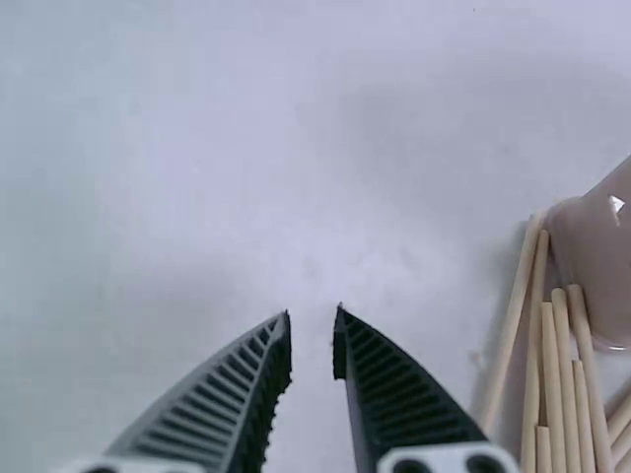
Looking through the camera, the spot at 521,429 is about 7 in away.
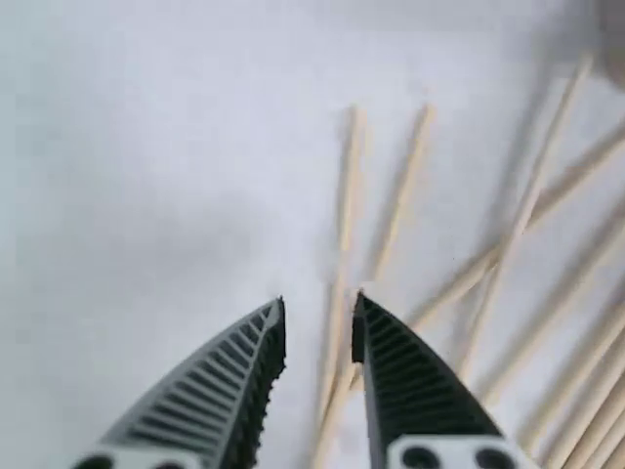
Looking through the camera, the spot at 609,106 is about 8 in away.
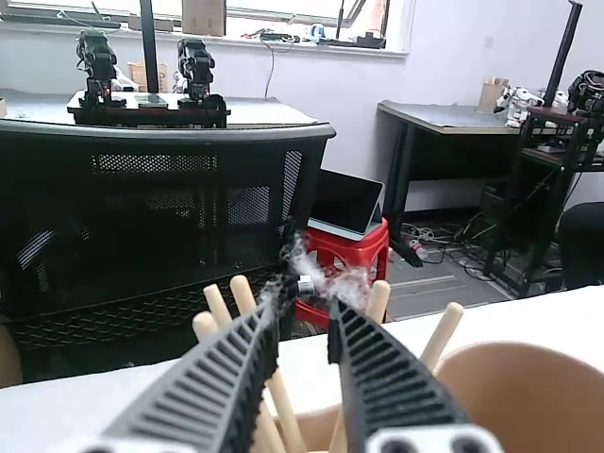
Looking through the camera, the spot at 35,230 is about 22 in away.
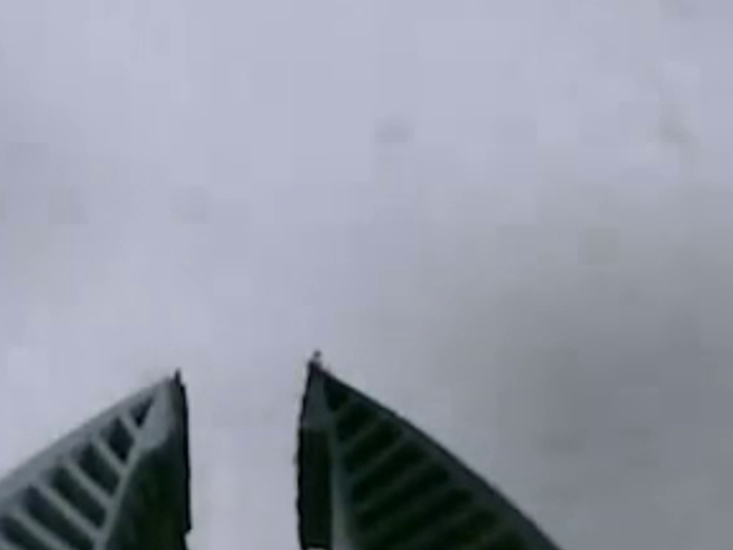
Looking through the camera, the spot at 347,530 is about 4 in away.
